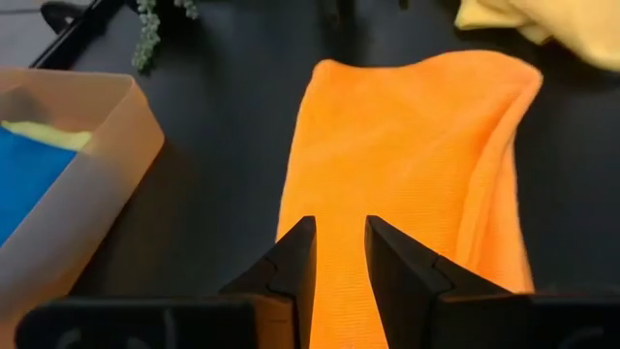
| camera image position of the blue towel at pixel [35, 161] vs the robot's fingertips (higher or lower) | Higher |
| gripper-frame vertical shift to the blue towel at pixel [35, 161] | 2.6 cm down |
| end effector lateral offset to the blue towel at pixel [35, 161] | 25.9 cm left |
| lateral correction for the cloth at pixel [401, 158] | Right |
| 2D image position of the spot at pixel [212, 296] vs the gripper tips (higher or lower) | Lower |
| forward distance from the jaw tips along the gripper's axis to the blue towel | 16.8 cm |
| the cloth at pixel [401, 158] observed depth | 24.9 cm |
